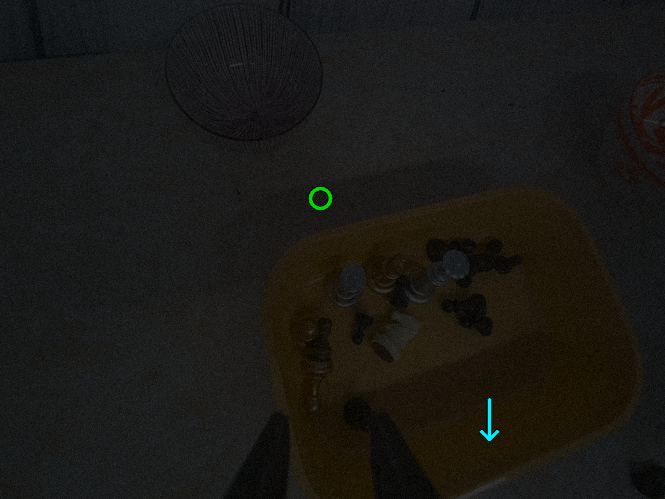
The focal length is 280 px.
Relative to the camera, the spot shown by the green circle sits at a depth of 255 mm.
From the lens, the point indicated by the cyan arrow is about 201 mm away.
